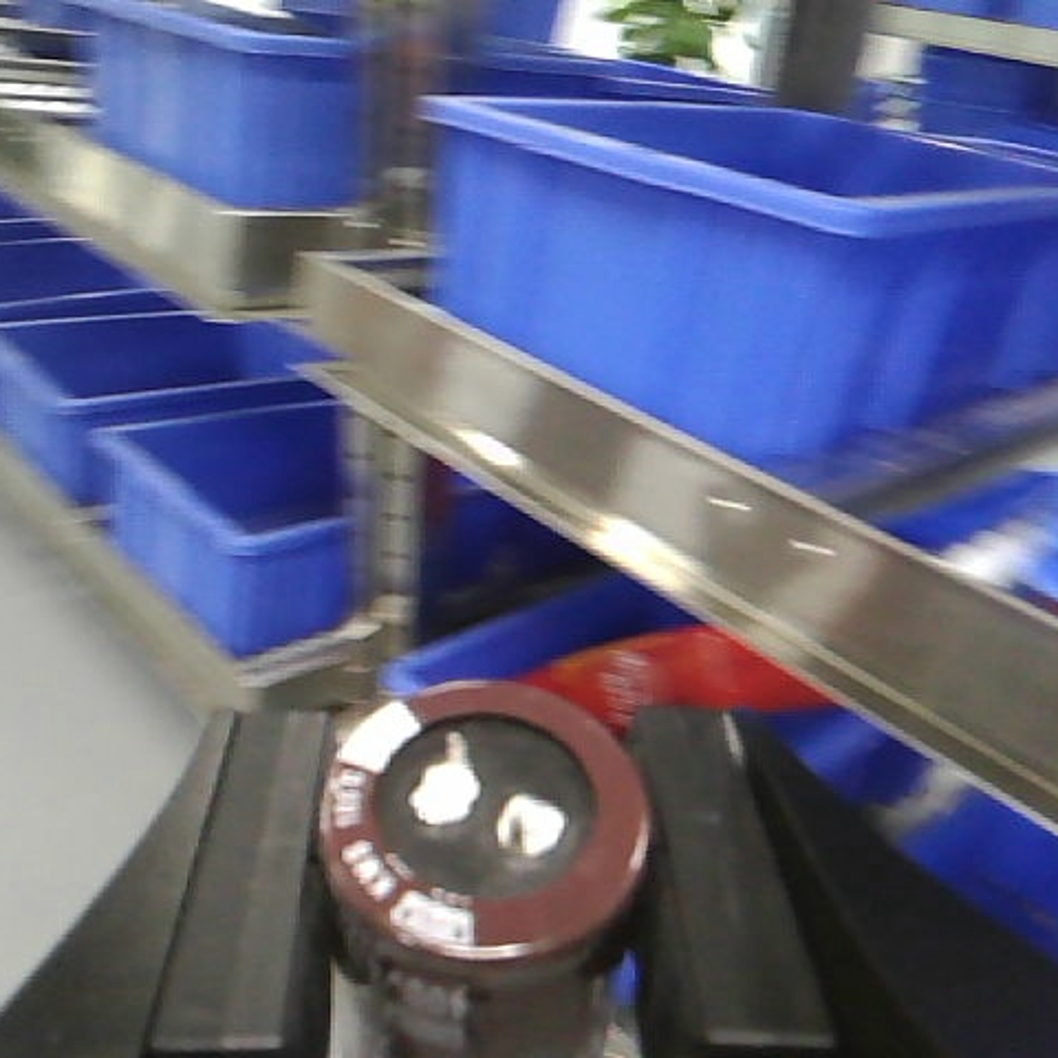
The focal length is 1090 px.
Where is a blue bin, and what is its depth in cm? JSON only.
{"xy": [768, 241], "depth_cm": 63.4}
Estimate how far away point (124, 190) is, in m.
1.09
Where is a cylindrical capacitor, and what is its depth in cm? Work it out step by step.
Location: (486, 849)
Opposite edges: (322, 869), (646, 869)
Size in the image = 646 − 322 = 324 px
Real size ≈ 2.8 cm
Distance from the camera = focal length × real size ÷ size in the image = 1090 × 2.8 ÷ 324 = 9.4 cm
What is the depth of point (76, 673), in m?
1.68
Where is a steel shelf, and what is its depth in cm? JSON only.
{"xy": [768, 554], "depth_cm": 62.7}
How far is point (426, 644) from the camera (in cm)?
121.7
